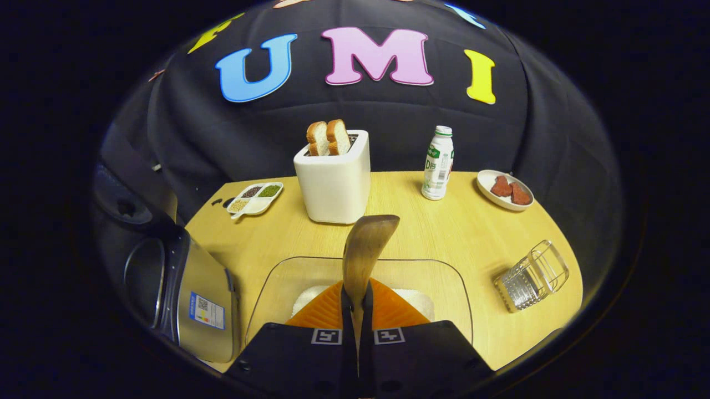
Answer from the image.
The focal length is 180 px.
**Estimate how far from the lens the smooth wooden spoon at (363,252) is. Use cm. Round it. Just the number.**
10

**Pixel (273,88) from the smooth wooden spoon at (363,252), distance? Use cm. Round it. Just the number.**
62

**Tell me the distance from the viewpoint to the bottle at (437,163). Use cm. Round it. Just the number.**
36

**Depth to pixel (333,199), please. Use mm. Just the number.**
333

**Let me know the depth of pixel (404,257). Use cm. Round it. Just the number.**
29

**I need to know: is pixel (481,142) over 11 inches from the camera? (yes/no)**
Yes.

